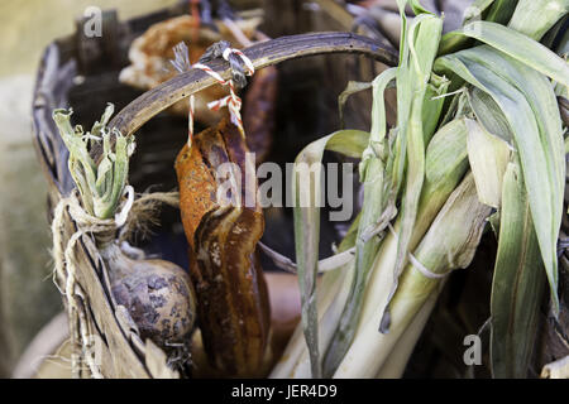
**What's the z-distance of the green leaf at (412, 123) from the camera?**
70.0 cm.

